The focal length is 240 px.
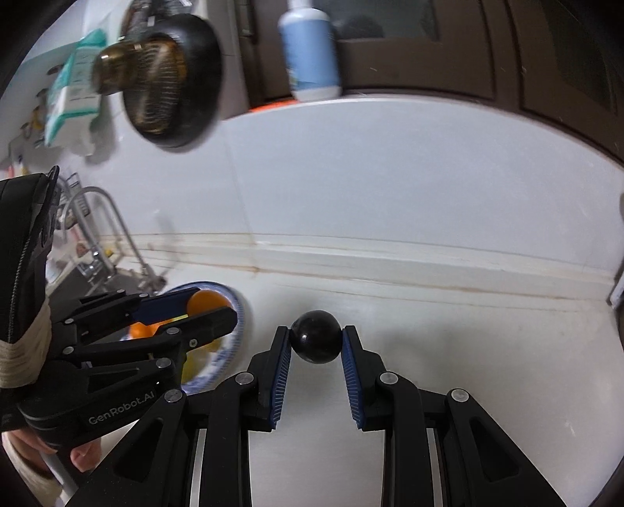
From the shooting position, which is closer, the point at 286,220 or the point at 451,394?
the point at 451,394

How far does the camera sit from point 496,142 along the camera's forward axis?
7.22 inches

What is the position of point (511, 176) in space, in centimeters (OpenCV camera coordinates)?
(23.2, -10.9, 19.8)

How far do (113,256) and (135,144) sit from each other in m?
0.44

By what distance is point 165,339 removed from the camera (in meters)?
0.10

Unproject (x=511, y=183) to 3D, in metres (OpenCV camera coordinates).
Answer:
(0.234, -0.101, 0.204)

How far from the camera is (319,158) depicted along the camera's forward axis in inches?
10.55

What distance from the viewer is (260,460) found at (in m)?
0.17

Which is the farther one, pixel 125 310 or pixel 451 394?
pixel 125 310

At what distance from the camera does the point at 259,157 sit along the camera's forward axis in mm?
288

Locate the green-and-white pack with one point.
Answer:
(73, 90)

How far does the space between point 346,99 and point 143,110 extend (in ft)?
0.95

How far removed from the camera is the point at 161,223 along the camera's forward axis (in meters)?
0.43

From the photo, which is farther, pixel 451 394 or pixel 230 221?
pixel 230 221

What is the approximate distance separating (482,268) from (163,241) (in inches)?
23.40

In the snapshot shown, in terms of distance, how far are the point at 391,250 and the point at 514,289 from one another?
0.685 ft

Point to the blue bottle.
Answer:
(309, 51)

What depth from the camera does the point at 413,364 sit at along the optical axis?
0.23m

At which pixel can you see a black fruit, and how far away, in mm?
(316, 336), 109 mm

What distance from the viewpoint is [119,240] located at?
1.753 feet
